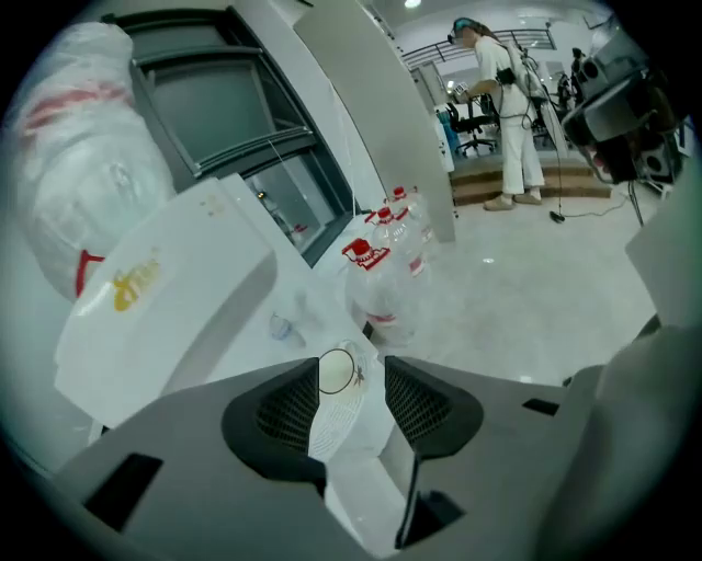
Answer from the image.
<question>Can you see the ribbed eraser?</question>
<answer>no</answer>
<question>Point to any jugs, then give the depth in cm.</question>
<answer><385, 285>, 60.9 centimetres</answer>
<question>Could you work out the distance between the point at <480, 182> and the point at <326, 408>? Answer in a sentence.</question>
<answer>The point at <480, 182> and the point at <326, 408> sit about 249.5 centimetres from each other.</answer>
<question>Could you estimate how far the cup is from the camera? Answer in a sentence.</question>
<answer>Along the camera's viewing axis, the cup is 31.0 centimetres out.</answer>
